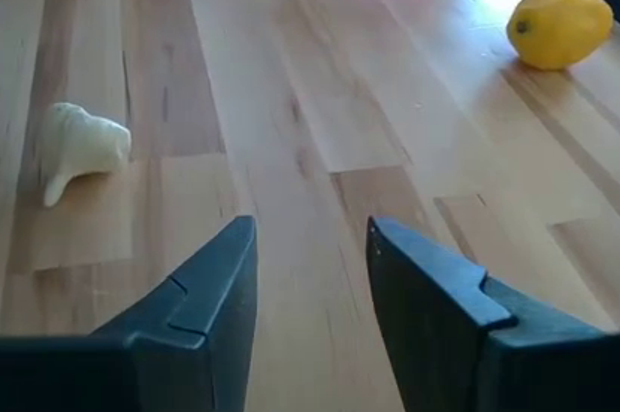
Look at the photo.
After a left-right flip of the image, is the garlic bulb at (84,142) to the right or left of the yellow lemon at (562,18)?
Right.

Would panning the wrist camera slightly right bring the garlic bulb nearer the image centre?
No.

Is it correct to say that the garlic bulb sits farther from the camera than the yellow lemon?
No.

